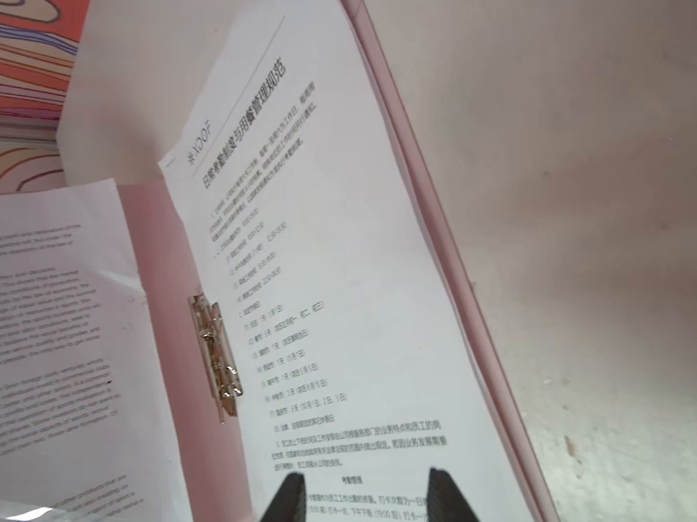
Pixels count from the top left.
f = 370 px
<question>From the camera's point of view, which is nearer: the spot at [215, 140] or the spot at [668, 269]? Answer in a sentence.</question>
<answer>The closer one is the spot at [668, 269].</answer>
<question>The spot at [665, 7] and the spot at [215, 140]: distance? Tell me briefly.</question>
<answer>Best guess: 24.3 centimeters.</answer>
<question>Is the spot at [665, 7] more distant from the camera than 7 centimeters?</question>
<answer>Yes</answer>
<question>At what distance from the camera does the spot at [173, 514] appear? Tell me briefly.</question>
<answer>Looks like 27.5 centimeters.</answer>
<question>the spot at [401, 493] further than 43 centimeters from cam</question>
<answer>No</answer>
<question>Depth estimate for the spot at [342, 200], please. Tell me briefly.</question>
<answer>Roughly 18.3 centimeters from the viewpoint.</answer>
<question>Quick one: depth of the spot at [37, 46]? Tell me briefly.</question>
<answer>51.2 centimeters.</answer>
